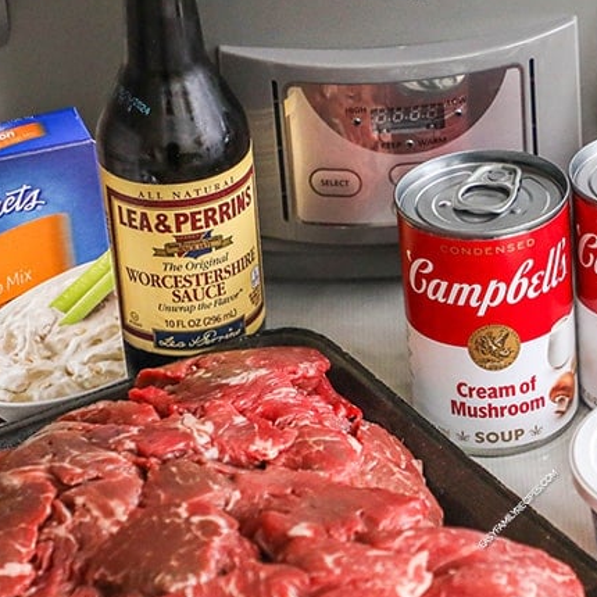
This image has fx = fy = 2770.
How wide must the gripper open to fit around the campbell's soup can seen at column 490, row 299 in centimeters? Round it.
6 centimetres
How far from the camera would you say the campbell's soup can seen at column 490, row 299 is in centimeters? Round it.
104 centimetres
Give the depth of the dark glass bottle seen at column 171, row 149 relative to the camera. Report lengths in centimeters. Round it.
106 centimetres
